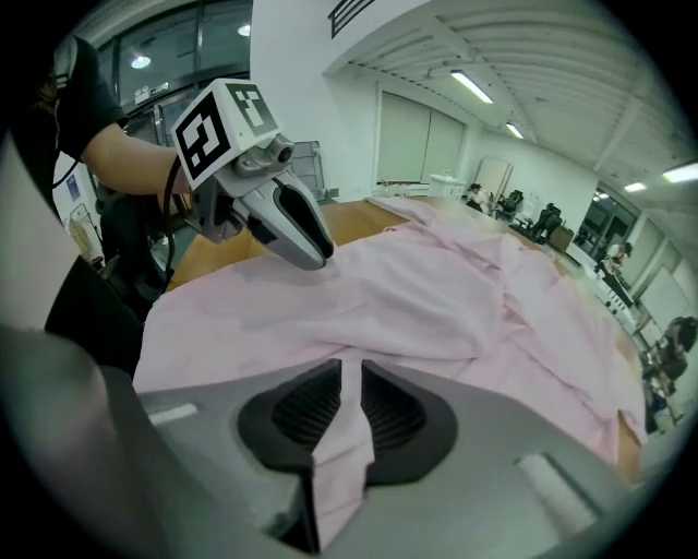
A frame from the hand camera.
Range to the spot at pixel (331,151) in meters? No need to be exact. Roughly 2.6 m from the viewpoint.
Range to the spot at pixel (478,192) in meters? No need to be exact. Roughly 2.9 m from the viewpoint.
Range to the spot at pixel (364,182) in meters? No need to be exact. Roughly 3.4 m from the viewpoint.
